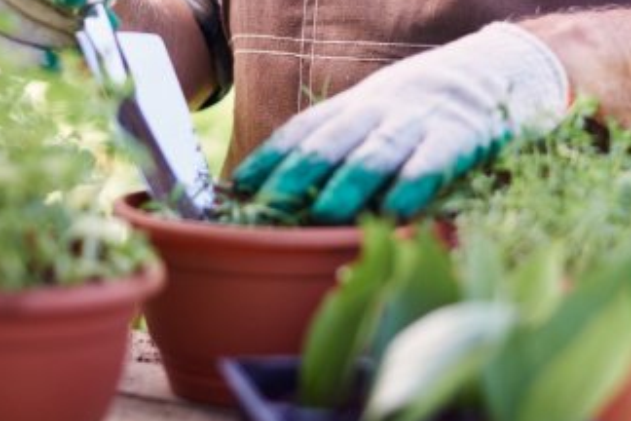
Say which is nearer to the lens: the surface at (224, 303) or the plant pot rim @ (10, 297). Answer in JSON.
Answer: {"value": "plant pot rim @ (10, 297)"}
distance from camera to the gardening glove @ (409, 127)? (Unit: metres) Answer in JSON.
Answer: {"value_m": 1.44}
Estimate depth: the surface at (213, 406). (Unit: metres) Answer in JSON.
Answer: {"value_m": 1.39}
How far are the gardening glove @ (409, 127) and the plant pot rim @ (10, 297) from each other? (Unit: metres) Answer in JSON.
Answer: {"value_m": 0.40}
